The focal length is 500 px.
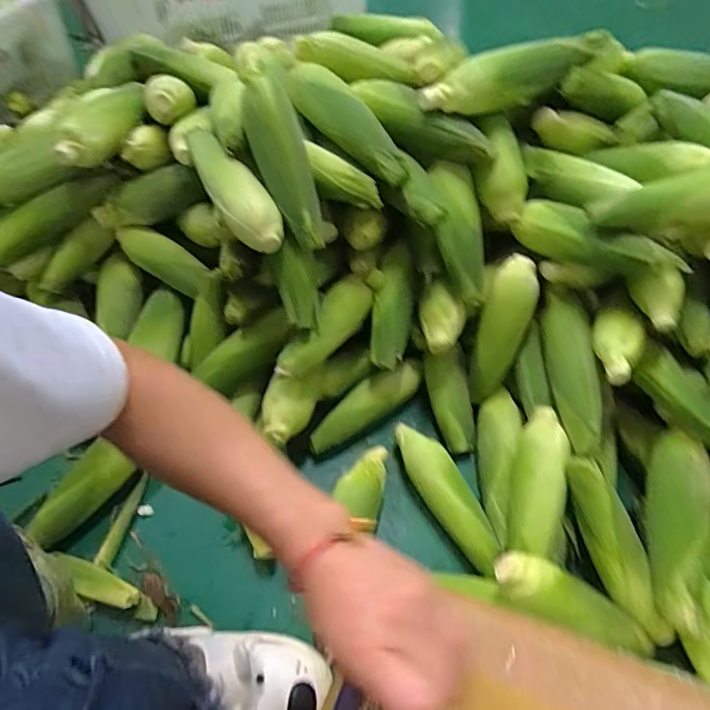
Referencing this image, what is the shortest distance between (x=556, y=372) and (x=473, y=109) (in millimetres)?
366

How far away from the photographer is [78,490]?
0.68 metres

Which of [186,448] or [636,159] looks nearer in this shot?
[186,448]

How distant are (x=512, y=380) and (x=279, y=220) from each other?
1.339 feet

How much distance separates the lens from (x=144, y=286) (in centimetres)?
82.3

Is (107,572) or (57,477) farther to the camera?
(57,477)

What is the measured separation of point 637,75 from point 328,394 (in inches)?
25.94

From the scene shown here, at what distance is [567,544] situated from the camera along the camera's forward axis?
0.62 metres

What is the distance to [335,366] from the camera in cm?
78.1

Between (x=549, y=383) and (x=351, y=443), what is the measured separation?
11.92 inches

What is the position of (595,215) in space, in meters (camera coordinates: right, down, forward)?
(0.289, -0.168, 0.606)

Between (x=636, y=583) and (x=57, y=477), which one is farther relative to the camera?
(x=57, y=477)

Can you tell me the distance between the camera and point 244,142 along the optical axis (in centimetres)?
60.8

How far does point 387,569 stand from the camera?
30.1cm

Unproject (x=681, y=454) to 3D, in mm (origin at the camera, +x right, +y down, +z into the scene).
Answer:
(405, 123, 626)

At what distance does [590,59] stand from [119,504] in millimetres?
880

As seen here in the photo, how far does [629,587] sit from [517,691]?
0.33 meters

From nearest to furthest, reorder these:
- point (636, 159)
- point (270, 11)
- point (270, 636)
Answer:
point (270, 636) → point (636, 159) → point (270, 11)

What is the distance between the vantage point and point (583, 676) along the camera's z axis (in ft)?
1.16

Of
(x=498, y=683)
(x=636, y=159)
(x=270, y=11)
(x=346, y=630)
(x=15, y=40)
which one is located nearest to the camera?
(x=346, y=630)

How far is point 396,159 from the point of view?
65.4cm

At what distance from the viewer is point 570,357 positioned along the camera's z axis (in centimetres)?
65.9

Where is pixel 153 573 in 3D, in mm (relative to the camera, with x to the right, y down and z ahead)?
(-265, 287, 662)
